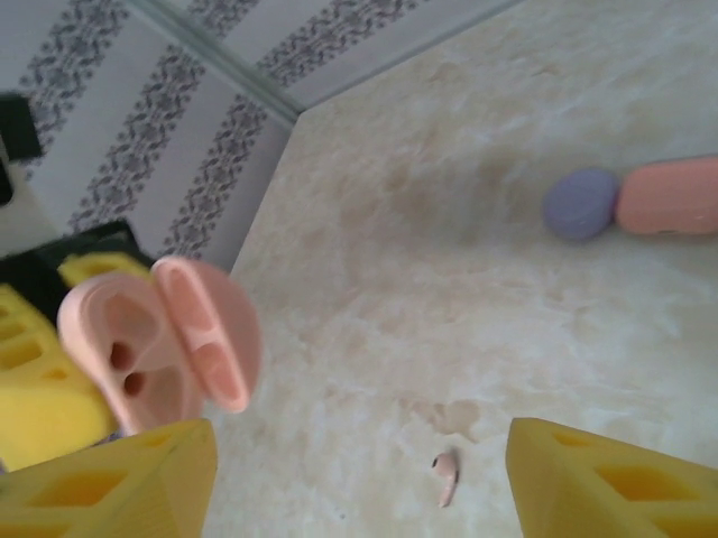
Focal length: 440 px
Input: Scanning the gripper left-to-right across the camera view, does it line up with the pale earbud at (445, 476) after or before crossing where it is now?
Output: after
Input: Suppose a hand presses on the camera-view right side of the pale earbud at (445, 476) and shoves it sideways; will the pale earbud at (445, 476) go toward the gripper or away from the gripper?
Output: toward the gripper
